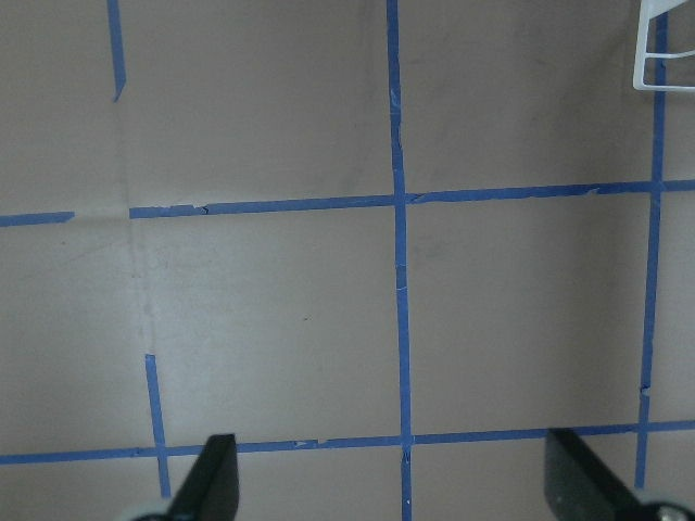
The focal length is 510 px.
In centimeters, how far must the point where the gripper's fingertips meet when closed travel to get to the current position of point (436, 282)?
33.1

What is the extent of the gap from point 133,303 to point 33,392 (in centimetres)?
13.9

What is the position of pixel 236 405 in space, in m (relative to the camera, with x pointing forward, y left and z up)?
(0.500, 0.112, -0.143)

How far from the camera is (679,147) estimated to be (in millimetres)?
463

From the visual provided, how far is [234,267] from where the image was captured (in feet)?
1.568

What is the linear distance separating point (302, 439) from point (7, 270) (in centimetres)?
32.6

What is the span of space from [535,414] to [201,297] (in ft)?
1.143

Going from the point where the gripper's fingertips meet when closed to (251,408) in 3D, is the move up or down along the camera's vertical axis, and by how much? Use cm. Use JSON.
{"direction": "down", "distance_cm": 8.9}

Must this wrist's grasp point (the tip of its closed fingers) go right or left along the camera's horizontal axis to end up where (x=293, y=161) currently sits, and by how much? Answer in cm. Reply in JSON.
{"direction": "left", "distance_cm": 6.3}

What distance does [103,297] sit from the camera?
0.481m

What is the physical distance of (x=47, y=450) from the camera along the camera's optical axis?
50.6 cm

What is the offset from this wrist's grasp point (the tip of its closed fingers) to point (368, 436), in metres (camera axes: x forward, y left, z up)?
(0.346, -0.007, -0.119)

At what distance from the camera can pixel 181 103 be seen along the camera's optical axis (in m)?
0.454

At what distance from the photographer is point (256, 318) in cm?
48.6

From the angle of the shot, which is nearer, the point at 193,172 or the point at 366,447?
the point at 193,172

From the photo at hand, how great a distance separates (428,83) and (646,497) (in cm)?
47.4

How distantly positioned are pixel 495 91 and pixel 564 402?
0.308m

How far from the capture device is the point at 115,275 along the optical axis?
0.478 metres

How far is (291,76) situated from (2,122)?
265 mm

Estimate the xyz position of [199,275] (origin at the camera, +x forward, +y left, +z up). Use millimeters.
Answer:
(479, 143, -14)

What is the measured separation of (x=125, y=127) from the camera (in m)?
0.456

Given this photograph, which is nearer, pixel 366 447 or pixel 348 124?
pixel 348 124

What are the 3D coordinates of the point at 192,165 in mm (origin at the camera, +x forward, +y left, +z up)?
(462, 144, 87)

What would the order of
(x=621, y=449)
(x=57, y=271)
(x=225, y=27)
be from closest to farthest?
1. (x=225, y=27)
2. (x=57, y=271)
3. (x=621, y=449)

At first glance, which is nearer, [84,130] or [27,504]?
[84,130]

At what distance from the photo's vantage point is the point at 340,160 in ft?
1.518

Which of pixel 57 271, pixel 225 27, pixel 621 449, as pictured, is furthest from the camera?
pixel 621 449
